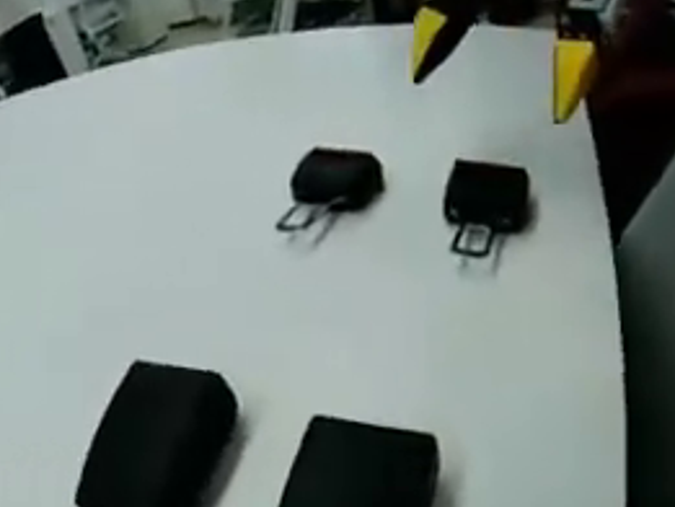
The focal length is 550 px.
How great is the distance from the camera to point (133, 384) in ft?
0.701

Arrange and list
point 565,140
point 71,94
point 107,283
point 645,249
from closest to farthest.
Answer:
1. point 645,249
2. point 107,283
3. point 565,140
4. point 71,94

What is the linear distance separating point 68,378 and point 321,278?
14.8 cm

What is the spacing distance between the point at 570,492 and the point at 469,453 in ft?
0.144

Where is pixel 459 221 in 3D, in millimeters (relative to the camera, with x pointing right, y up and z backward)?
(71, 20, -317)

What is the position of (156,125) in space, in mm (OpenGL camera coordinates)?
(-175, 132, -515)

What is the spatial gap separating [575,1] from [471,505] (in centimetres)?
27.2

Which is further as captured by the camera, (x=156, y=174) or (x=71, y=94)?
(x=71, y=94)

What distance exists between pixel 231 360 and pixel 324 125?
0.249 metres

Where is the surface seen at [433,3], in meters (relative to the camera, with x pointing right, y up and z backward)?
(0.058, 0.154, -0.306)

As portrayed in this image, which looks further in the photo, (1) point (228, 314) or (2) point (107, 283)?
(2) point (107, 283)

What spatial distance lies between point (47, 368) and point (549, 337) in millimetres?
265

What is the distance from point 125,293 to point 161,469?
0.490ft

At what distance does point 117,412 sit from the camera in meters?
0.204

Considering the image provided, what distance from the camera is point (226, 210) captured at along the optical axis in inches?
14.31

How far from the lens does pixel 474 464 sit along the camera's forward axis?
19.7 cm

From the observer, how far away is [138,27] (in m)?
3.943

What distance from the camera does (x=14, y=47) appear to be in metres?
2.452

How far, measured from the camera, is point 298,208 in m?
0.350

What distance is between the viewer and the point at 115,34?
3.884m

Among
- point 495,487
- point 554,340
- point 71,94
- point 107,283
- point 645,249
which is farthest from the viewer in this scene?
point 71,94

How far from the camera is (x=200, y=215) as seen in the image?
0.364 m

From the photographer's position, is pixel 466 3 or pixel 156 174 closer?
pixel 466 3
